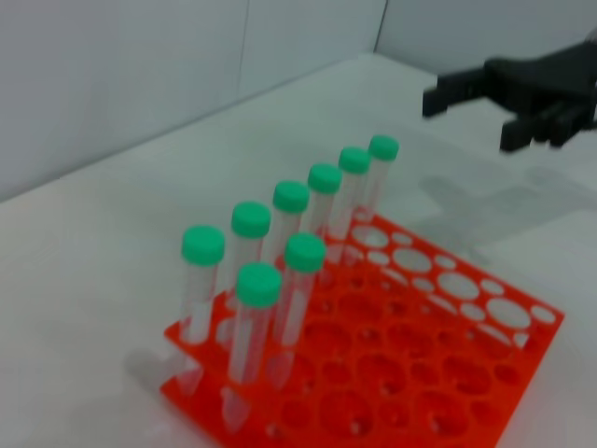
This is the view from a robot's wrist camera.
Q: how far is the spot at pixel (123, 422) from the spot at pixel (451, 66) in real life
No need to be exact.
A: 78 cm
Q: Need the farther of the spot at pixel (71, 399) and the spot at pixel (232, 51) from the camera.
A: the spot at pixel (232, 51)
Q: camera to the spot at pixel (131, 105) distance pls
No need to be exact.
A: 53 cm
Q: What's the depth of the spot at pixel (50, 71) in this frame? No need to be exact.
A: 44 cm
